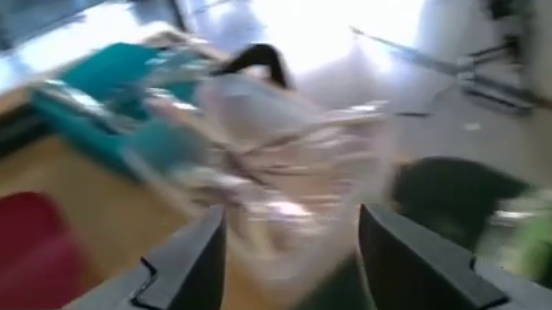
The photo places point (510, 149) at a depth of one hundred fifty-two centimetres.
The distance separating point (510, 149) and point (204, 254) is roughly one hundred sixty-six centimetres.
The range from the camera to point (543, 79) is one hundred seventy-seven centimetres.
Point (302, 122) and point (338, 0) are two hundred fifty-five centimetres apart.
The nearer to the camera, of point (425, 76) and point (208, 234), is point (208, 234).
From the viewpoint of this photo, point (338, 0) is two hundred sixty-six centimetres away.
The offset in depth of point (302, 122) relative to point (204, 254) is twenty-five centimetres.
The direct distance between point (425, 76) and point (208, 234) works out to one hundred ninety-nine centimetres.
